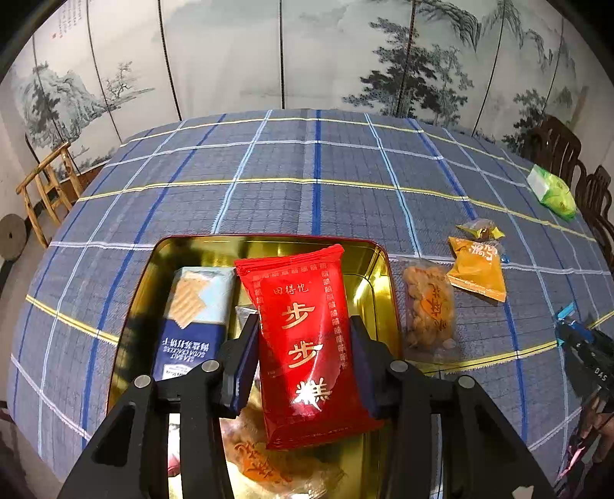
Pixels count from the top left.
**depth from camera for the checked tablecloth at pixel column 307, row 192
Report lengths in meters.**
0.265 meters

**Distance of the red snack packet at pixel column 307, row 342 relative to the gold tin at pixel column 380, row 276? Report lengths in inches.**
3.0 inches

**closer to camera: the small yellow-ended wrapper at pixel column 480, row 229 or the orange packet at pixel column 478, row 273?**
The orange packet

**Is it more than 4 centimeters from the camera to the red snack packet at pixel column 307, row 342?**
Yes

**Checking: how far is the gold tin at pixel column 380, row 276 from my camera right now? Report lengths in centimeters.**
16.0 centimeters

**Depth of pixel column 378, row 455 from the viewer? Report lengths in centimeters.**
11.1 centimeters

